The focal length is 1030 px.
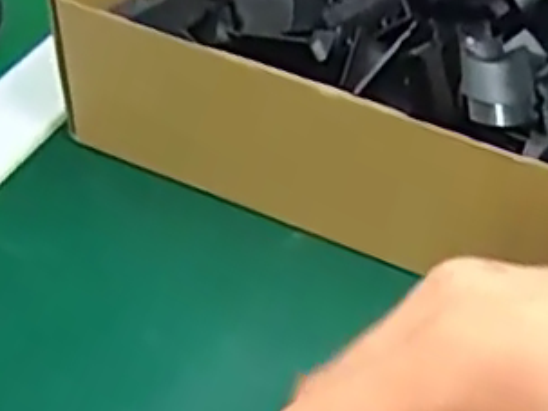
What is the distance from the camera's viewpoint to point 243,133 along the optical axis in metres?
0.37

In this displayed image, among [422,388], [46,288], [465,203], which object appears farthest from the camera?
[46,288]

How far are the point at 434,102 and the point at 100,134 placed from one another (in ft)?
0.48

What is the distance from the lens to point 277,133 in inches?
14.16

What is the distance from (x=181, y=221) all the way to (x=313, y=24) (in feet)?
0.30

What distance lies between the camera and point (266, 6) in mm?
378

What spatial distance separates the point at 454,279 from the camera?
9.82 inches

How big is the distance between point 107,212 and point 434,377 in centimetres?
20.1

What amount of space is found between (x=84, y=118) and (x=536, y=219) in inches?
7.24

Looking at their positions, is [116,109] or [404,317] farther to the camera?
[116,109]

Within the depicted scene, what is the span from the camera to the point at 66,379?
1.138 feet

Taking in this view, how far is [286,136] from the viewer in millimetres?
359

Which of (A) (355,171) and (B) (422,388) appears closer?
(B) (422,388)

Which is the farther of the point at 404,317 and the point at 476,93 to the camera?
the point at 476,93

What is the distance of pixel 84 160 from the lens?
42.2 centimetres

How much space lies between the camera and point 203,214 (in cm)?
40.0

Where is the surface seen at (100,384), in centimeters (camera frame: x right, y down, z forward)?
(-5.6, 5.8, 34.5)

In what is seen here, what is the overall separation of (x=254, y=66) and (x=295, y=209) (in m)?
0.06

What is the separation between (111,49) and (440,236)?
0.14 metres

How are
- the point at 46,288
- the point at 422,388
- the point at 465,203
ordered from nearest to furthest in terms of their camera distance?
1. the point at 422,388
2. the point at 465,203
3. the point at 46,288

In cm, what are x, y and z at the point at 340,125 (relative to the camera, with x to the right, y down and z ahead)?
(2.2, -2.7, 34.4)

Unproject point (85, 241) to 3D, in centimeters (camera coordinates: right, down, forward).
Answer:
(-6.9, 1.3, 38.9)

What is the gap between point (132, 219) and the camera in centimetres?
39.8
